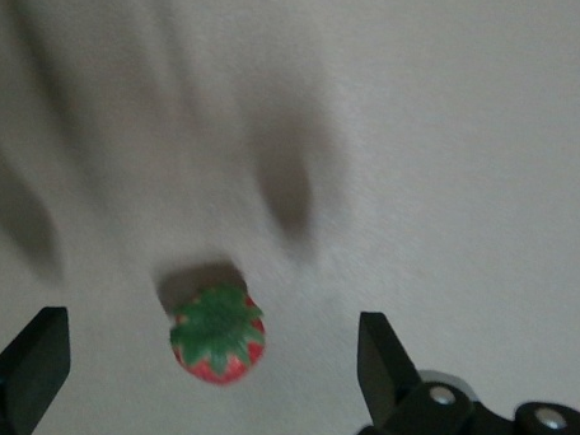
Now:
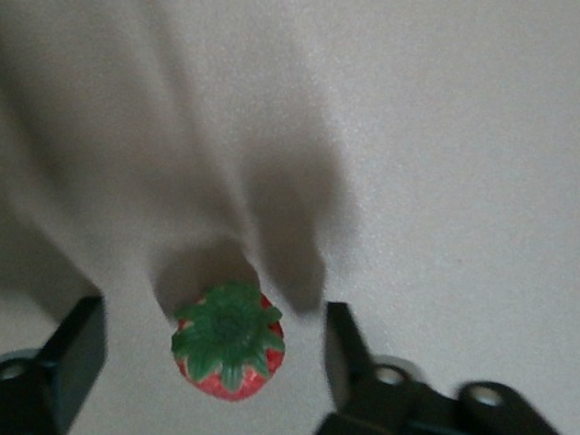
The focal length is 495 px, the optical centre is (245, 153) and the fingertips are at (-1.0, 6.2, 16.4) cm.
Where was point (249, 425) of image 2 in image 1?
[237, 410]
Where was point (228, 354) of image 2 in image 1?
[216, 345]
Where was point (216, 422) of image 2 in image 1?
[208, 406]
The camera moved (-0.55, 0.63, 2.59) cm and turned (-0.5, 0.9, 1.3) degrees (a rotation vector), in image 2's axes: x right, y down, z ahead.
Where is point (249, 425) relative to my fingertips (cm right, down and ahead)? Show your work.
In image 1: (237, 410)
Lens distortion: small
With the camera's turn undone = (237, 410) rotated by (0.5, -0.9, -1.3) degrees = (235, 405)
Parallax in y = 405 - 425 = -20 px
Pixels from centre = 405 - 153 = 252 px
Depth = (focal length * move down - pixels from centre * move ahead) / parallax = (495 * 0.63 - 252 * 2.59) / (-20) = (311.85 - 652.68) / (-20) = -340.83 / (-20) = 17.0 cm
Right of the camera = (x - centre x) * depth / focal length = (249 - 245) * 17.0 / 495 = 0.1 cm
Down from the camera = (y - centre y) * depth / focal length = (425 - 153) * 17.0 / 495 = 9.3 cm
From the fingertips = (right, down, depth) - fingertips = (0.1, 9.3, 17.0) - (-1.0, 6.2, 16.4) = (1.1, 3.1, 0.6) cm
Between the fingers? no
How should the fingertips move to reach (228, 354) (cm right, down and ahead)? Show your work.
In image 1: (216, 345)
Lens distortion: small
With the camera's turn undone = (216, 345) rotated by (0.5, -0.9, -1.3) degrees = (213, 341)
Parallax in x = 213 - 228 = -15 px
Pixels from centre = 213 - 245 = -32 px
Depth = (focal length * move right - pixels from centre * move ahead) / parallax = (495 * (-0.55) - (-32) * 2.59) / (-15) = (-272.25 - (-82.88)) / (-15) = -189.37 / (-15) = 12.6 cm
Right of the camera = (x - centre x) * depth / focal length = (228 - 245) * 12.6 / 495 = -0.4 cm
Down from the camera = (y - centre y) * depth / focal length = (354 - 153) * 12.6 / 495 = 5.1 cm
From the fingertips = (right, down, depth) - fingertips = (-0.4, 5.1, 12.6) - (-1.0, 6.2, 16.4) = (0.6, -1.1, -3.8) cm
Between the fingers? maybe
